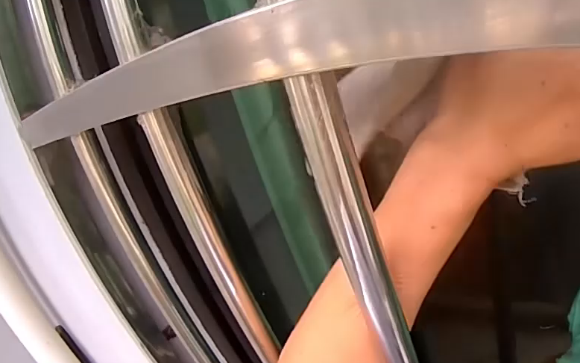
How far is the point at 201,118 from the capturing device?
0.59m

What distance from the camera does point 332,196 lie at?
0.680ft

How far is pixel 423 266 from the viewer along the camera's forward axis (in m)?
0.24

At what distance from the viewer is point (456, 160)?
22.0cm

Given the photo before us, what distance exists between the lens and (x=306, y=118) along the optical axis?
19.3cm

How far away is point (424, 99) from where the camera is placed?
25.7cm

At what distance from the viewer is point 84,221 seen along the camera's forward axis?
22.92 inches
